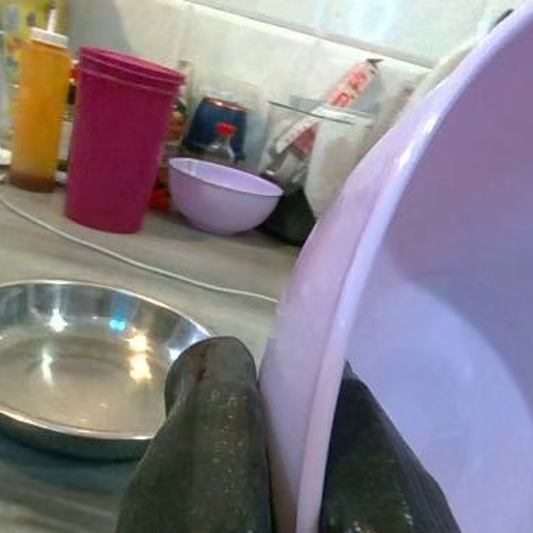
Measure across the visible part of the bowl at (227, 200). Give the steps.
Real span ≈ 12.6 cm
Edges: (169, 186), (272, 212)
Apparent span = sqrt((272 - 169)^2 + (212 - 186)^2) = 106 px
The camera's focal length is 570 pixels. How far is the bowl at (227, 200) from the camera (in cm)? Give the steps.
Depth = focal length * real span / apparent span = 570 * 12.6 / 106 = 67.8 cm
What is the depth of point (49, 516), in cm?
23.1
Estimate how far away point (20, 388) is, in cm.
29.7
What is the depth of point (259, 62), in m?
0.81
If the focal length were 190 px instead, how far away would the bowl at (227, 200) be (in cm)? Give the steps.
Depth = focal length * real span / apparent span = 190 * 12.6 / 106 = 22.6 cm
